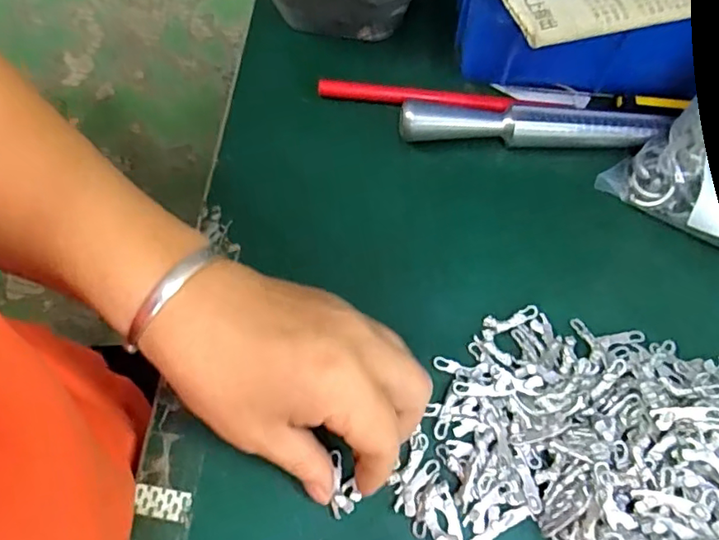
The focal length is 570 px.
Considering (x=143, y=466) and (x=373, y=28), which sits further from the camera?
(x=373, y=28)

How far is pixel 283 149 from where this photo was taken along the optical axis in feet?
1.09

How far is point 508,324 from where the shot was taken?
0.29 meters

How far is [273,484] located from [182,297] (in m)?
0.11

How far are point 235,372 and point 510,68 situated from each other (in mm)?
241

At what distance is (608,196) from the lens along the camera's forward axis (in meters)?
0.32

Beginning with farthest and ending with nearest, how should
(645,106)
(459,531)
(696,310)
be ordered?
(645,106), (696,310), (459,531)

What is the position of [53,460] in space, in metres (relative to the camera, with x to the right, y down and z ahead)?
(-0.095, 0.059, 0.178)

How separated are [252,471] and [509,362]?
134 millimetres

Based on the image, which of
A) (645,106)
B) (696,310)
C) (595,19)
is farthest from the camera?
(645,106)

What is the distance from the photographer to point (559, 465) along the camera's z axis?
10.09 inches

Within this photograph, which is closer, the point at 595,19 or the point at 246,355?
the point at 246,355

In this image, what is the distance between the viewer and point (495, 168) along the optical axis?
32.7 cm

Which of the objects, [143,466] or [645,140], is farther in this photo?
[645,140]

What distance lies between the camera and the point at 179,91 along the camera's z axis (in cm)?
130.5

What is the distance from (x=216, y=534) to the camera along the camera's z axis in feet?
0.84

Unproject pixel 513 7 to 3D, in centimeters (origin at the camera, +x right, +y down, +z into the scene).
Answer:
(6.4, -10.9, 23.8)

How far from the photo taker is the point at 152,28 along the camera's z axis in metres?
1.25

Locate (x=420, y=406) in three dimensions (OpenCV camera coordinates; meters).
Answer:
(0.026, 0.058, 0.244)

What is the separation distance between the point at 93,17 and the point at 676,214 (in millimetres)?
1391

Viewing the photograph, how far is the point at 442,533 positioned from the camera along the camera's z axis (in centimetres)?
25.4

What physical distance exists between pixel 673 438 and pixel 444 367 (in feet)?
0.35

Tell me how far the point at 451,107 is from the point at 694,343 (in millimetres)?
177
